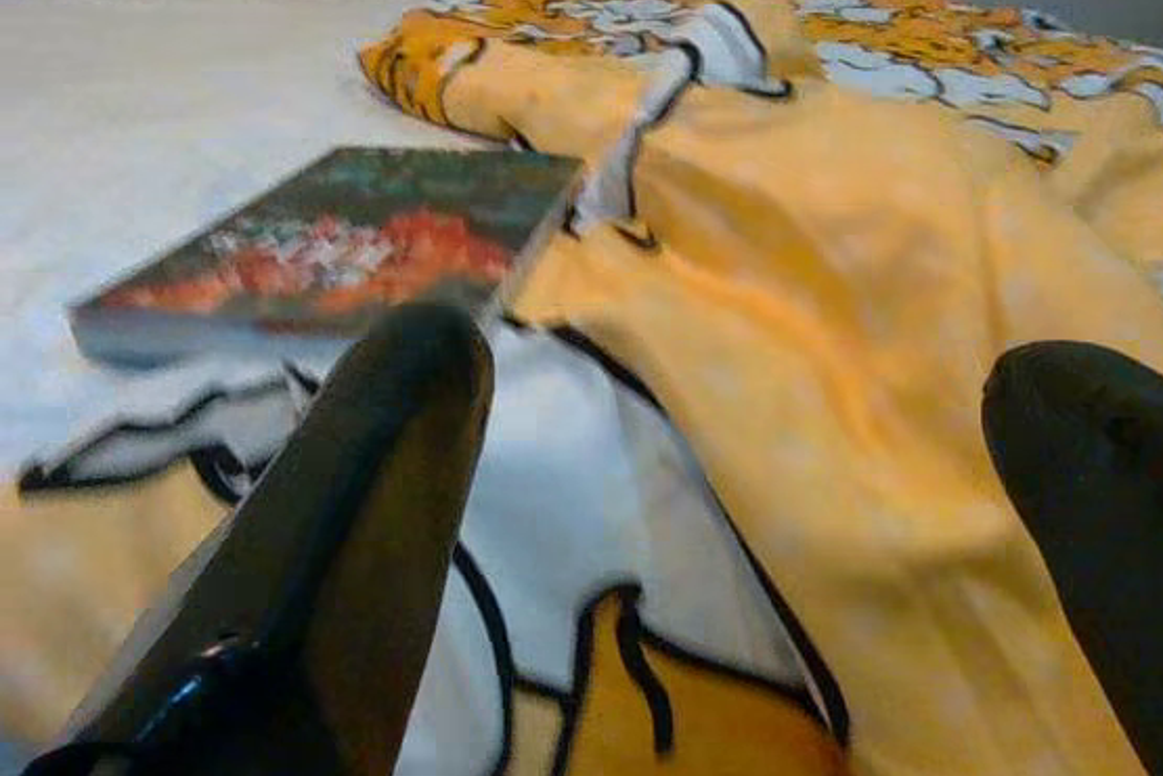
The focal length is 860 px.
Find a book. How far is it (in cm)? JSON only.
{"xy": [336, 248], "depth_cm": 34.3}
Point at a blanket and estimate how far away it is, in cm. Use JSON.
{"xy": [881, 284], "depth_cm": 26.1}
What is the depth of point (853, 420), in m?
0.246
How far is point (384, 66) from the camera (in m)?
0.594
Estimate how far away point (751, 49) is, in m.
0.385
